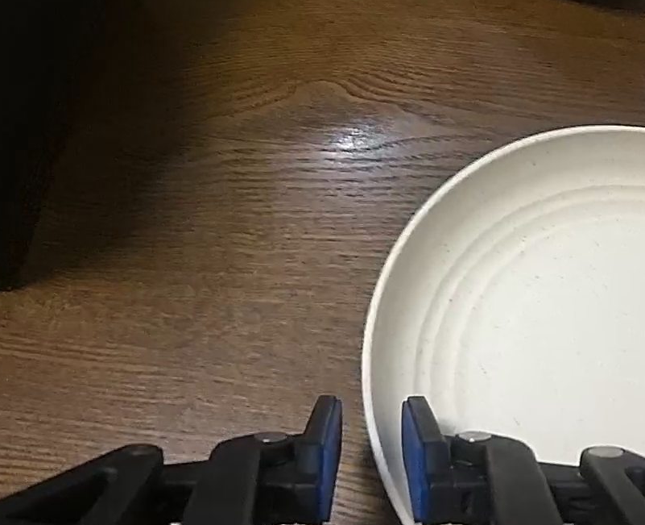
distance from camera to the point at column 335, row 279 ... 23 centimetres.
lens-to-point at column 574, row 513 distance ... 9 centimetres.
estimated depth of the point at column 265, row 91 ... 30 centimetres.
